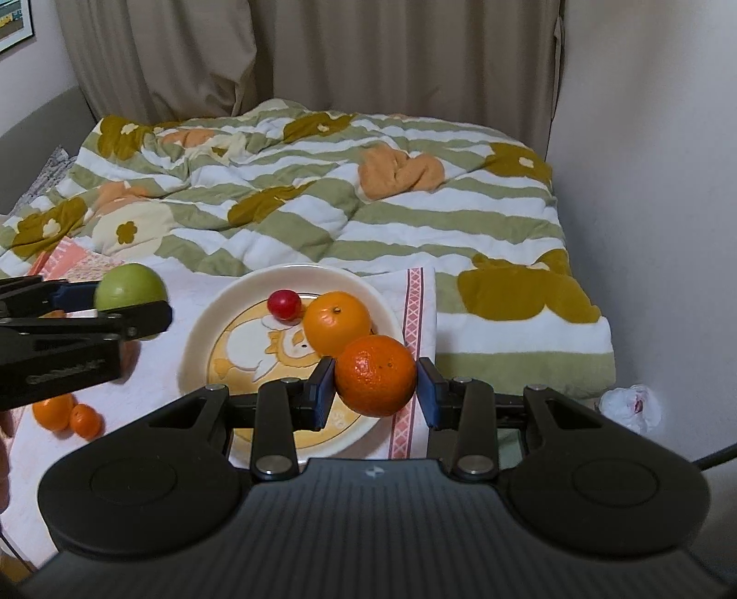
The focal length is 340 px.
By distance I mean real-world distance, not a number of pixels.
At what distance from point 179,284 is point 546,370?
48.5 cm

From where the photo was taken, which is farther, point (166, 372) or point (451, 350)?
point (451, 350)

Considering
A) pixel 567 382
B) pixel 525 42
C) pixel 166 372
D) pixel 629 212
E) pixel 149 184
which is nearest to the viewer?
pixel 166 372

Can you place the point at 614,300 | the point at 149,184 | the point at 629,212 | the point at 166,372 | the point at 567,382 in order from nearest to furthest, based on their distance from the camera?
the point at 166,372
the point at 567,382
the point at 629,212
the point at 614,300
the point at 149,184

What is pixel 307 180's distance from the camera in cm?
83.2

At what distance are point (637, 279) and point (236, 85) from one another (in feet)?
4.603

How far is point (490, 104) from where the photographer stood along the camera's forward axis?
116.7cm

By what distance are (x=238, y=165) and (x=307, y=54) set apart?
57.0cm

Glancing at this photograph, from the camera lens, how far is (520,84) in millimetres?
1050

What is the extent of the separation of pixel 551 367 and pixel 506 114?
1133 mm

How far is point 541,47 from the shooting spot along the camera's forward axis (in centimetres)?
88.0

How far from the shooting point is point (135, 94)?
3.693 ft

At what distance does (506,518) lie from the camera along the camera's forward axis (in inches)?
1.64

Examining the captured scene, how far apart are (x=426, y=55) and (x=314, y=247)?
35.43 inches

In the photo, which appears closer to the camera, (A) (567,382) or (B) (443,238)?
(A) (567,382)

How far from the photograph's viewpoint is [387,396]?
0.405 ft

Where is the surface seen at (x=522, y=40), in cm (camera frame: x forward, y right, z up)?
(91.4, 53.3, 86.5)

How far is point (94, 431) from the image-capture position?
23.1cm

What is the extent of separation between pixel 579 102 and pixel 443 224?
630mm

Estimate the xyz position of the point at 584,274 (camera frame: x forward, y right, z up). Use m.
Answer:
(0.840, 0.596, 0.025)

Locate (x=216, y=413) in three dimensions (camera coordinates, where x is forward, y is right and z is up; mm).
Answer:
(77, -40, -33)

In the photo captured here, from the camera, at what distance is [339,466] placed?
0.057 meters

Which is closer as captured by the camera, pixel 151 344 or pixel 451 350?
pixel 151 344
